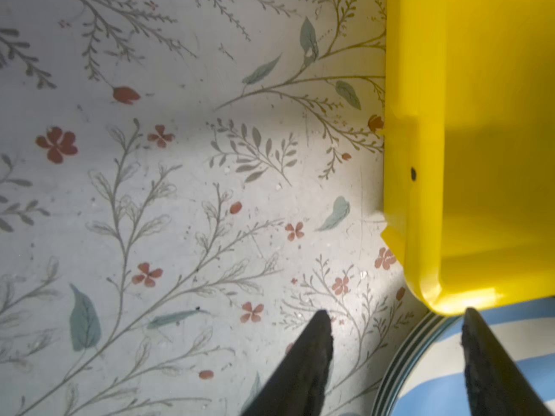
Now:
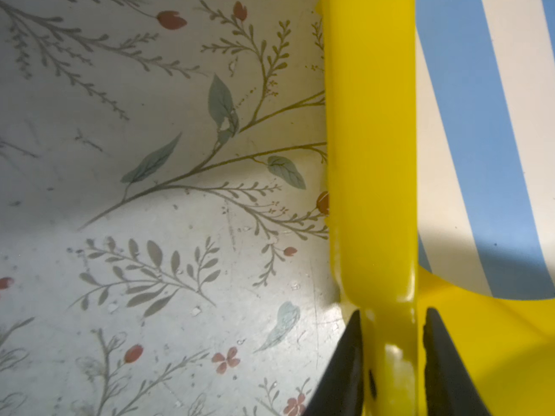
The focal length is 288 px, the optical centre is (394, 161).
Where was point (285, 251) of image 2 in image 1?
[343, 155]
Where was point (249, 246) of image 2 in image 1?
[318, 145]
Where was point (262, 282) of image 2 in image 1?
[325, 176]
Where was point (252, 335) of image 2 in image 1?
[314, 216]
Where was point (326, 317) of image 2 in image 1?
[369, 217]
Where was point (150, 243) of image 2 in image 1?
[254, 129]
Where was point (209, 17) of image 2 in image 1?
out of view
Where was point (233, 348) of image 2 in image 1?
[300, 223]
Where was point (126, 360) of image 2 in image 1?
[230, 211]
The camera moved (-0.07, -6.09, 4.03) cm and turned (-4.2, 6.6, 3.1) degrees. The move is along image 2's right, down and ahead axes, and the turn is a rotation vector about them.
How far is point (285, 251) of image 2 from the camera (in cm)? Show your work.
In image 1: (343, 155)
Lens distortion: small, but non-square pixels can throw off triangulation
Depth by eye ≈ 15.4 cm
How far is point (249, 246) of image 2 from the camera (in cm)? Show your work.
In image 1: (318, 145)
Lens distortion: small, but non-square pixels can throw off triangulation
Depth by eye ≈ 14.6 cm
